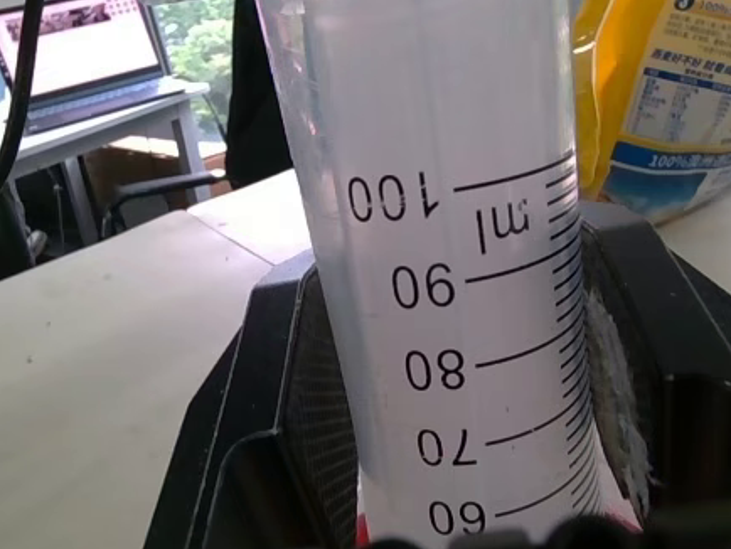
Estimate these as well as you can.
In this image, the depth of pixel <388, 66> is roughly 6.7cm.
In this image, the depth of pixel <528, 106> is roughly 7.0cm.
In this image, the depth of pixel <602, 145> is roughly 38.0cm.
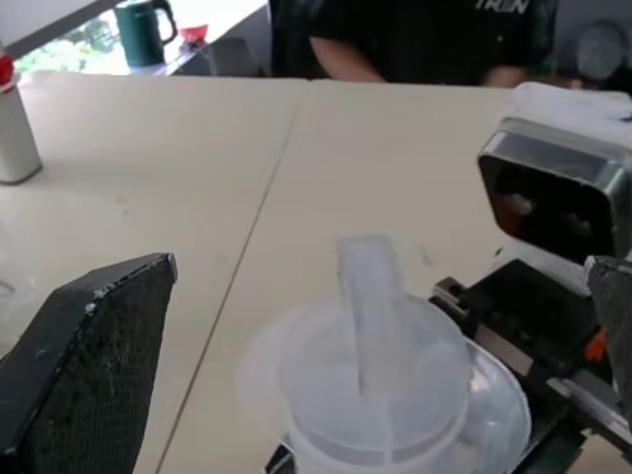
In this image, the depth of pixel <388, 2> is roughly 94.4cm.
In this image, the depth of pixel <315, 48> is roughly 101.2cm.
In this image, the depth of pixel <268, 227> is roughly 49.4cm.
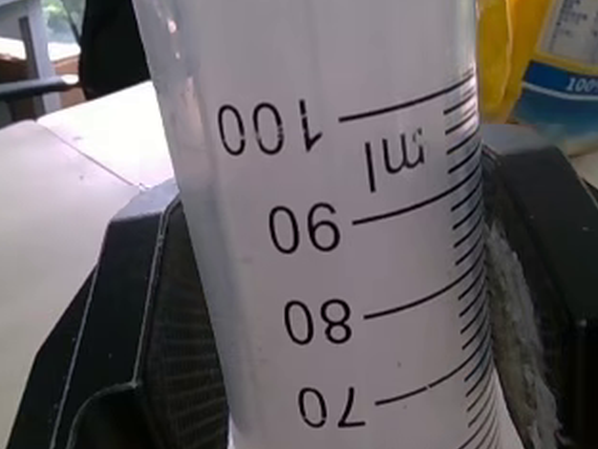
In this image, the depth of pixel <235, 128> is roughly 7.2cm.
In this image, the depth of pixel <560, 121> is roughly 41.0cm.
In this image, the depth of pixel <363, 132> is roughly 7.0cm.
